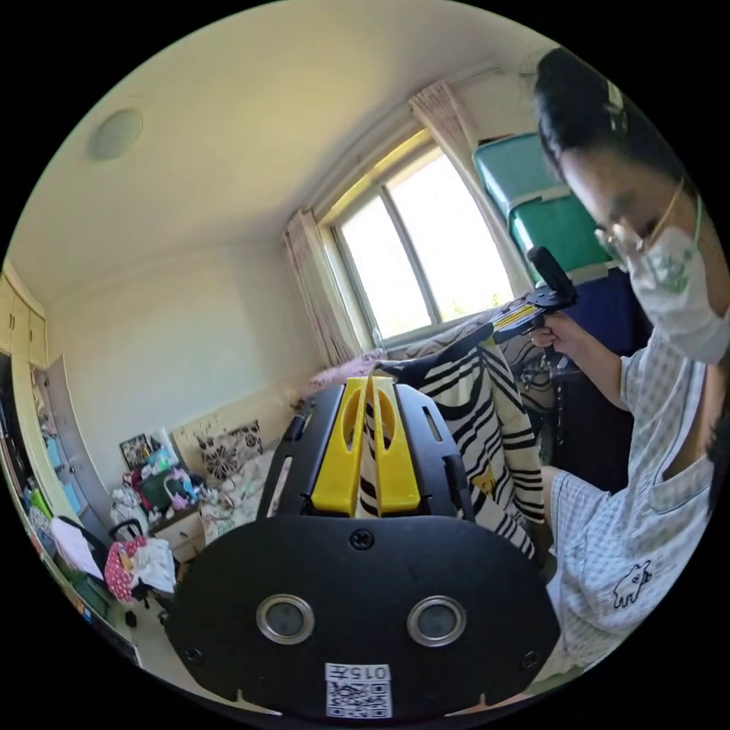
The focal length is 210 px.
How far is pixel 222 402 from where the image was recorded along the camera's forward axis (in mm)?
2391

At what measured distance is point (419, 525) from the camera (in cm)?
4.9

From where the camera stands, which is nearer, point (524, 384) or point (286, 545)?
point (286, 545)

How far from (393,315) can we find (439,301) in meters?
0.664

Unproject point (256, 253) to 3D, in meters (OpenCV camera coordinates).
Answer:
(-1.849, -1.930, 2.864)

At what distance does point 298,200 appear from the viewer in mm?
2268

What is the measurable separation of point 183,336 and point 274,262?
72.54 inches

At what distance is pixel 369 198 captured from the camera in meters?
2.154

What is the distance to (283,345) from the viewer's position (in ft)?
9.953

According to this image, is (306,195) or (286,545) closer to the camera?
(286,545)

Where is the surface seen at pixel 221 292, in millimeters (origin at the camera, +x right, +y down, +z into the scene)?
(-2140, -1149, 2503)

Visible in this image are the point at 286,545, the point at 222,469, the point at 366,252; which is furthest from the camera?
the point at 366,252

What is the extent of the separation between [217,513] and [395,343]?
261.2 centimetres

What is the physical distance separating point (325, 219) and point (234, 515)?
3595mm

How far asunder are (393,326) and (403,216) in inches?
52.27

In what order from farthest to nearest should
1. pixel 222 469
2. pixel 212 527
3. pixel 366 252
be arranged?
pixel 366 252 → pixel 222 469 → pixel 212 527

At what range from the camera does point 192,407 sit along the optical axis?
7.004 ft

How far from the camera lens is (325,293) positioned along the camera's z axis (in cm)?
269.5

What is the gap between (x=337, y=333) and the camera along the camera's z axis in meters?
2.789

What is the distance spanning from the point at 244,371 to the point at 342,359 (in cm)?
138.9

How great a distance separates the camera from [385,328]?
2.728m

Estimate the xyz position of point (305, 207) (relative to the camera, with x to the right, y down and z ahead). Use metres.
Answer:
(-0.928, -2.352, 2.433)
